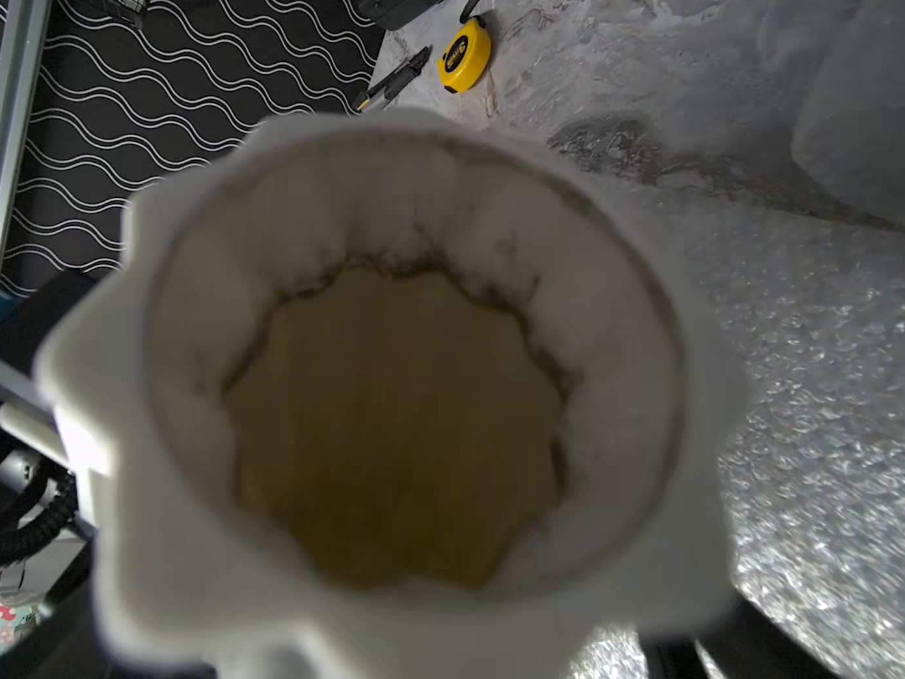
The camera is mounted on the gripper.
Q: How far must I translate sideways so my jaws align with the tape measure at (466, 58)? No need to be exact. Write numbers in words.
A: Four centimetres to the right
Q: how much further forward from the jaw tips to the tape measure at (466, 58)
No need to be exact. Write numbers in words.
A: Forty-one centimetres
